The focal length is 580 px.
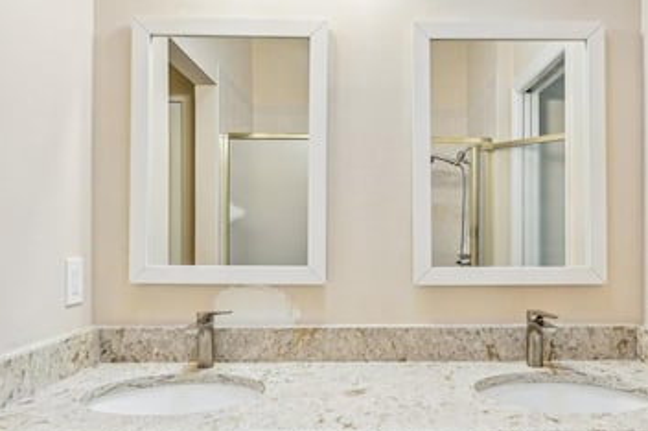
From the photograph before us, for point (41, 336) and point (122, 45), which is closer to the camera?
point (41, 336)

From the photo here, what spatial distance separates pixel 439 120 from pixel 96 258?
106cm

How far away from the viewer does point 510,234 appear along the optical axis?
162 centimetres

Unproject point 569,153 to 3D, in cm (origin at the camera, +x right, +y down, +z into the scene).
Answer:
(72, -18, 162)

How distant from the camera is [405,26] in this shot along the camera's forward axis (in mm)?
1705

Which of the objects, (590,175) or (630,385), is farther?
(590,175)

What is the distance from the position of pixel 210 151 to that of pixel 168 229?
254mm

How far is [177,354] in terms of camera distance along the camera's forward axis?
1705 millimetres

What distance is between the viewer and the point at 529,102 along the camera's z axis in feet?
5.36

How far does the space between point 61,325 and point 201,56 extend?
2.71 ft

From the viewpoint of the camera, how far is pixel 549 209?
162 cm

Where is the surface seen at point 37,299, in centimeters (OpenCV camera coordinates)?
(-68, 21, 149)

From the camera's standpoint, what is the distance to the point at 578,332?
159cm

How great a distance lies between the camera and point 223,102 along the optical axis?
1.73 metres

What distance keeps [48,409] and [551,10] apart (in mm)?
1653

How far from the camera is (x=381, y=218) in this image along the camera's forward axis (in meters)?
1.68

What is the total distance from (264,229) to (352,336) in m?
0.40

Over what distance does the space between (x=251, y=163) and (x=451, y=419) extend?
93 centimetres

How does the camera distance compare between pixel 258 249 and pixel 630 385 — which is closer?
pixel 630 385

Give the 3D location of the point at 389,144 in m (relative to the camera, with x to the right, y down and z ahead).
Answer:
(0.20, -0.21, 1.69)

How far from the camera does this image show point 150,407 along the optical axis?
60.0 inches
